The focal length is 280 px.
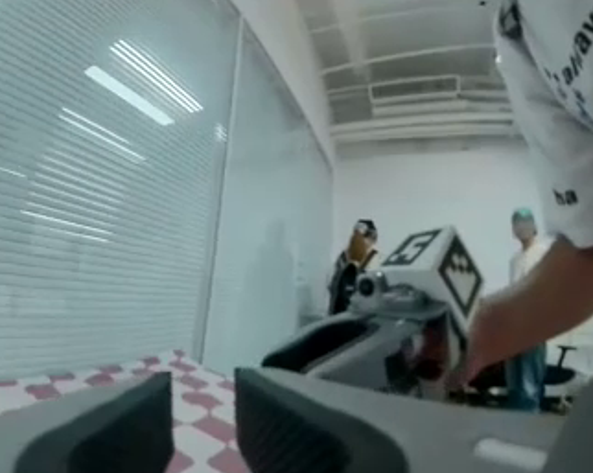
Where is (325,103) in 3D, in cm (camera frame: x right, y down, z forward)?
(38.0, -148.8, 312.0)

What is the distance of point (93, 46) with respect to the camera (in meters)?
0.521

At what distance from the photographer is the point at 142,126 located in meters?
0.711

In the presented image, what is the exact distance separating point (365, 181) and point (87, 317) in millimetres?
3419

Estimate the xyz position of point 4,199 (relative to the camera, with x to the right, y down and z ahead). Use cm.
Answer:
(-55.5, -7.8, 34.2)

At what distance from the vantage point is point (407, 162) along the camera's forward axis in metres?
3.491

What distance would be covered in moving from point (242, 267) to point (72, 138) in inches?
37.79

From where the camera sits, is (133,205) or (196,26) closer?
(133,205)

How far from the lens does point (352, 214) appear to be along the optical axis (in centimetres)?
345.5

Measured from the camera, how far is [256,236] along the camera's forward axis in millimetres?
1475

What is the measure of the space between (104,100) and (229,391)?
86.9 centimetres

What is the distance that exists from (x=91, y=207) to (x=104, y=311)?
0.281 metres

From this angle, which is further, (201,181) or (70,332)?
(201,181)

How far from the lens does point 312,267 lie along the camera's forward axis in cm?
254.5

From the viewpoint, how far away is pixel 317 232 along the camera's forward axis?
2.706 meters

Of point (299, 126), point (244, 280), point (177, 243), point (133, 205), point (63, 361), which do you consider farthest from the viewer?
point (299, 126)

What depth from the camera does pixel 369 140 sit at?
12.110 feet

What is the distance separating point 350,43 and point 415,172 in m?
1.621

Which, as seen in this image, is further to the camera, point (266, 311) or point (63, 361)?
point (266, 311)

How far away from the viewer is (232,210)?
1.238 metres

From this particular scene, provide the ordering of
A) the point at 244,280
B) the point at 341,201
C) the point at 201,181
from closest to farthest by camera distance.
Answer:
1. the point at 201,181
2. the point at 244,280
3. the point at 341,201

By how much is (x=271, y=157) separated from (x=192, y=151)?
79.6cm

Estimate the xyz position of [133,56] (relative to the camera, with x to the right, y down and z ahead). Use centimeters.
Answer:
(-45.5, -57.0, 66.1)
